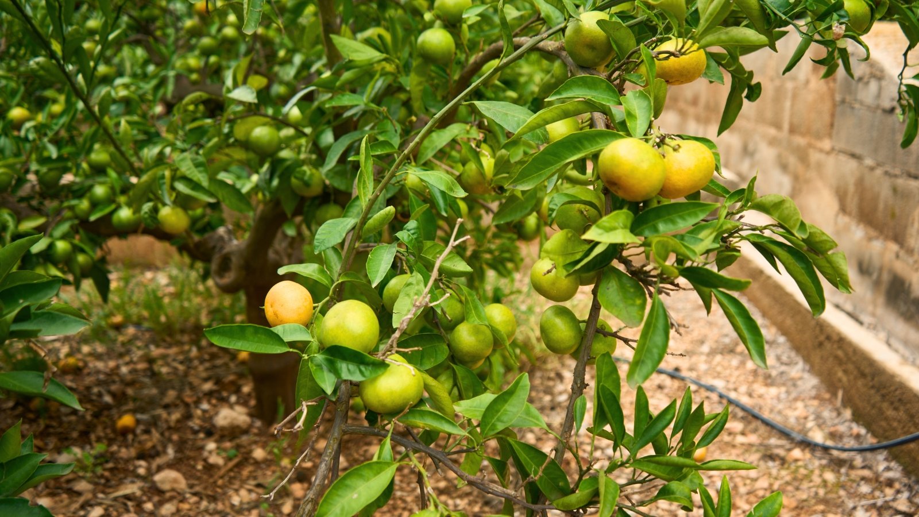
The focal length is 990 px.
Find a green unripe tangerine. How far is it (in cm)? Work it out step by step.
Pixel: (393, 388)
Opposite edges: (364, 402), (420, 374)
Apparent size = √((420 − 364)² + (402 − 374)²) = 63 px
True size ≈ 5.6 cm
Depth = focal length × true size / apparent size = 990 × 5.6 / 63 = 88.0 cm
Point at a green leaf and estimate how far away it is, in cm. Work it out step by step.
Pixel: (562, 155)
Opposite edges: (508, 184), (613, 131)
Apparent size = √((613 − 508)² + (184 − 131)²) = 118 px
True size ≈ 10.3 cm
Depth = focal length × true size / apparent size = 990 × 10.3 / 118 = 86.4 cm
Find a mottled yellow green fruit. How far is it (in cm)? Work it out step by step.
Pixel: (632, 169)
Opposite edges: (603, 151), (660, 186)
Apparent size = √((660 − 603)² + (186 − 151)²) = 67 px
True size ≈ 5.6 cm
Depth = focal length × true size / apparent size = 990 × 5.6 / 67 = 82.7 cm
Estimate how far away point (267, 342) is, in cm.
89.1
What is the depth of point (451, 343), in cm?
101.5
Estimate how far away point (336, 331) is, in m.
0.90
